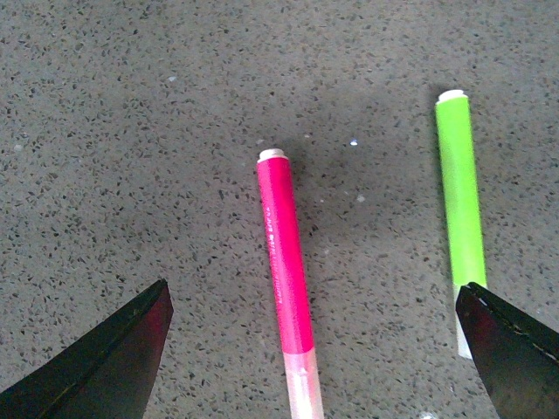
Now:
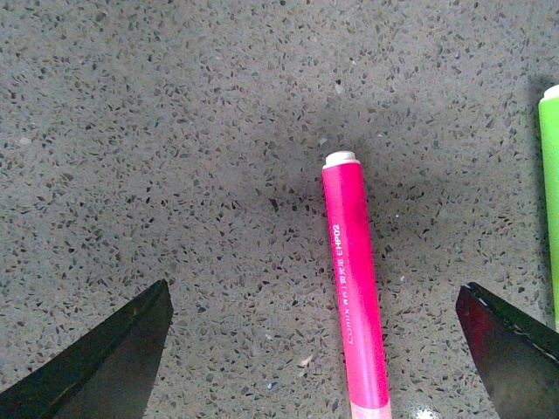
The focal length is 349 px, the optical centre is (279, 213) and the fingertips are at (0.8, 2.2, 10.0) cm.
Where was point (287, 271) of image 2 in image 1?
[231, 247]
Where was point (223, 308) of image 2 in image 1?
[179, 279]
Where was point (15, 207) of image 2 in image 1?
[10, 200]
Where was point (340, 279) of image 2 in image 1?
[272, 255]
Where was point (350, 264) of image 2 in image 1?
[280, 242]
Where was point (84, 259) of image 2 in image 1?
[66, 241]
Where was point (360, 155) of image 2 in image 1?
[290, 152]
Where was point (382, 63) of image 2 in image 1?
[307, 77]
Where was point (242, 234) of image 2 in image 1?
[194, 218]
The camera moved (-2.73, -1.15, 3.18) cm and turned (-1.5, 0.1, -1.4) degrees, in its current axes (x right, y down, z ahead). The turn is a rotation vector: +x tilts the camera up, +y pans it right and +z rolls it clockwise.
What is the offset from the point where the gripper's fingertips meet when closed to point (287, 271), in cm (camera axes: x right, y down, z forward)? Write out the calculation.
In image 1: (231, 247)
Lens distortion: small
Without the rotation = (231, 247) rotated by (1.5, -0.1, 1.4) degrees = (230, 237)
Shift in x = 230 - 287 = -57 px
Pixels from centre = 230 - 279 = -49 px
Depth = (focal length * move right - pixels from centre * move ahead) / shift = (349 * (-2.73) - (-49) * 3.18) / (-57) = (-952.77 - (-155.82)) / (-57) = -796.95 / (-57) = 14.0 cm
Right of the camera = (x - centre x) * depth / focal length = (287 - 279) * 14.0 / 349 = 0.3 cm
Down from the camera = (y - centre y) * depth / focal length = (271 - 213) * 14.0 / 349 = 2.3 cm
Offset = (right, down, depth) - fingertips = (0.3, 2.3, 14.0) - (0.8, 2.2, 10.0) = (-0.5, 0.1, 4.0) cm
Would the fingertips close on that exact spot? no
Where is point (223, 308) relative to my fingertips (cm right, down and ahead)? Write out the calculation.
In image 1: (179, 279)
Lens distortion: small
Without the rotation = (179, 279) rotated by (1.5, -0.1, 1.4) degrees = (177, 267)
Shift in x = 177 - 223 = -46 px
Pixels from centre = 177 - 279 = -102 px
Depth = (focal length * move right - pixels from centre * move ahead) / shift = (349 * (-2.73) - (-102) * 3.18) / (-46) = (-952.77 - (-324.36)) / (-46) = -628.41 / (-46) = 13.7 cm
Right of the camera = (x - centre x) * depth / focal length = (223 - 279) * 13.7 / 349 = -2.2 cm
Down from the camera = (y - centre y) * depth / focal length = (308 - 213) * 13.7 / 349 = 3.7 cm
Offset = (right, down, depth) - fingertips = (-2.2, 3.7, 13.7) - (0.8, 2.2, 10.0) = (-3.0, 1.5, 3.7) cm
Would the fingertips close on that exact spot? no
